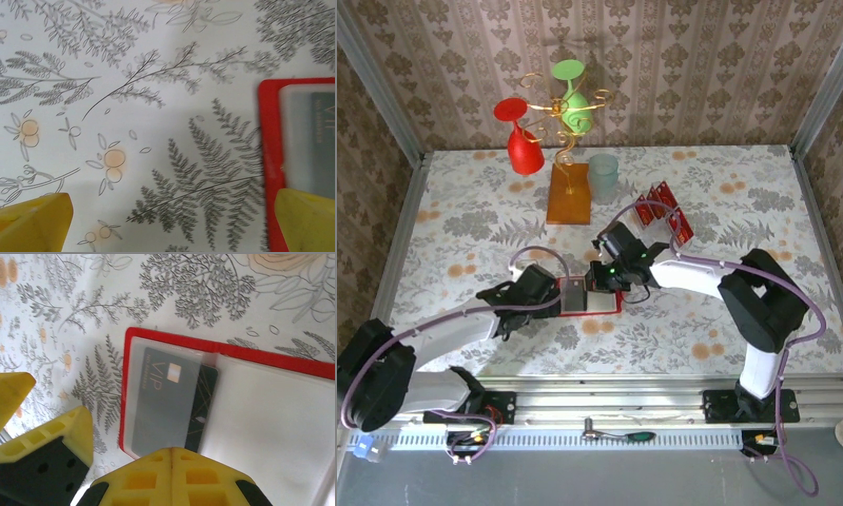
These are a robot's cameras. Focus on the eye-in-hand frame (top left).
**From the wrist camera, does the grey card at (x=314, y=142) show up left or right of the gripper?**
right

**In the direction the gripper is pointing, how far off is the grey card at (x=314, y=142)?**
approximately 3.3 centimeters

